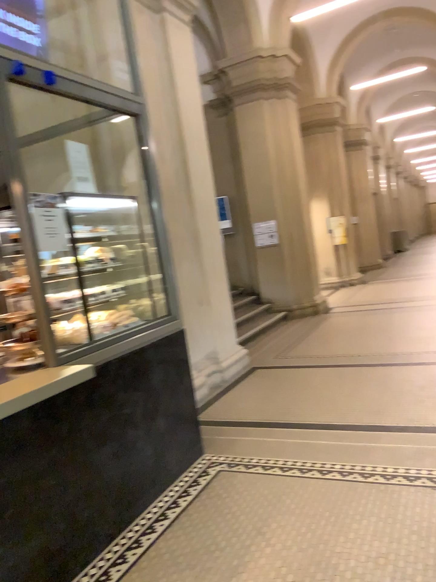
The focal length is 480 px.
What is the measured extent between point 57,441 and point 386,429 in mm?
2249

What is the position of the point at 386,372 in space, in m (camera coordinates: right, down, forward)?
(1.59, 0.79, 4.61)

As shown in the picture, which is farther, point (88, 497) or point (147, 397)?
point (147, 397)

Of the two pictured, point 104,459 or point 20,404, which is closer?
point 20,404

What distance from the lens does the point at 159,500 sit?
114 inches

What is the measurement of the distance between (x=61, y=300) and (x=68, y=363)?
55cm

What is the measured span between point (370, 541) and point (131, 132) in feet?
11.5

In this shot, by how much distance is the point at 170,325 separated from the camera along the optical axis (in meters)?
3.32

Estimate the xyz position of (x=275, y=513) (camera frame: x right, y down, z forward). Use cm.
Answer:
(30, 119, 258)

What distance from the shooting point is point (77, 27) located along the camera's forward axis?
4.03 m

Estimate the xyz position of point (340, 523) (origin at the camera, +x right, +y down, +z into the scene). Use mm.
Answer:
(606, 1160, 2410)

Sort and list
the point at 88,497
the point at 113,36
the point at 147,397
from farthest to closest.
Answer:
the point at 113,36 > the point at 147,397 > the point at 88,497

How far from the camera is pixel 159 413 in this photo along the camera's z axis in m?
3.10

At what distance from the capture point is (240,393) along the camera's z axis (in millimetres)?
4672

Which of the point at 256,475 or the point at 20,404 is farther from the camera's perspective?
the point at 256,475

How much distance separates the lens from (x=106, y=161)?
13.6ft

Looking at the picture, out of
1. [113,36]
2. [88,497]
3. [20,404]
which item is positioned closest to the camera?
[20,404]

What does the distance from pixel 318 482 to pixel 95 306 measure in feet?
5.83

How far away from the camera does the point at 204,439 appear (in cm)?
372

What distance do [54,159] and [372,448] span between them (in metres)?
3.28

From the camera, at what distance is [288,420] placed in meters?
3.83

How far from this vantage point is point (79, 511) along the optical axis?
2395mm

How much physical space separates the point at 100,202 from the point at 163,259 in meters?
0.67
